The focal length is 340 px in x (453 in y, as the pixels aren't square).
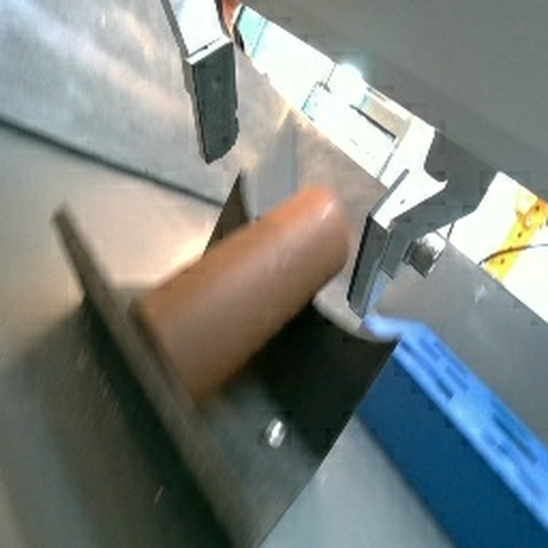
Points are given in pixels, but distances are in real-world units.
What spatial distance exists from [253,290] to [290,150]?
1.827 feet

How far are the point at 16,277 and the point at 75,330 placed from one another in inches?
1.30

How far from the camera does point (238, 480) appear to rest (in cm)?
13.9

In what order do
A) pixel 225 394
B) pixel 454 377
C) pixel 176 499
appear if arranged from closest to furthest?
1. pixel 176 499
2. pixel 225 394
3. pixel 454 377

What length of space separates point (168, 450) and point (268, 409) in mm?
64

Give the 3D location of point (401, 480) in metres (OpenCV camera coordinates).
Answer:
(0.095, 0.111, 0.236)

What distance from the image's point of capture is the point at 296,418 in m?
0.19

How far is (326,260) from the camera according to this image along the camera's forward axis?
15.8cm

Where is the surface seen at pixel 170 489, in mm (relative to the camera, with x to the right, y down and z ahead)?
(-37, 62, 126)

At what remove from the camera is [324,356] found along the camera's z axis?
179 millimetres

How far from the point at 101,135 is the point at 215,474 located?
27.7 cm

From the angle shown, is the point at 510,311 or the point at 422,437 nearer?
the point at 422,437

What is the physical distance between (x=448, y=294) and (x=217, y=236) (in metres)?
0.46

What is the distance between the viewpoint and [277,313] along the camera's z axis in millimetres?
142

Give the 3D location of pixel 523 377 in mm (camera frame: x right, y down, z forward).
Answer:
(370, 113, 479)

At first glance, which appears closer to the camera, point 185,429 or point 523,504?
point 185,429

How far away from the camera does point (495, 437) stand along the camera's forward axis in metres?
0.26

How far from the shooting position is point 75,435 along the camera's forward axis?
0.388 ft

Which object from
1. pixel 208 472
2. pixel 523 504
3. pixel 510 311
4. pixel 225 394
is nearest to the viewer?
pixel 208 472

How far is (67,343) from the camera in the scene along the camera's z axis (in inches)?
5.64

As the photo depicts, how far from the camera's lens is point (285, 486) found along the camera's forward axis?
0.15m

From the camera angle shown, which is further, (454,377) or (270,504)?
(454,377)

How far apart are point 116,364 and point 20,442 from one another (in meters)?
0.05
